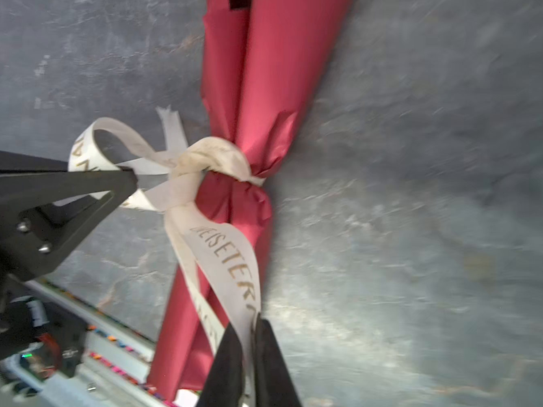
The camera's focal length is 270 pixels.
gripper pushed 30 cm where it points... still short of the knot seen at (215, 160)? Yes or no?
no

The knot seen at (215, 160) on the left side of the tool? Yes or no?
yes

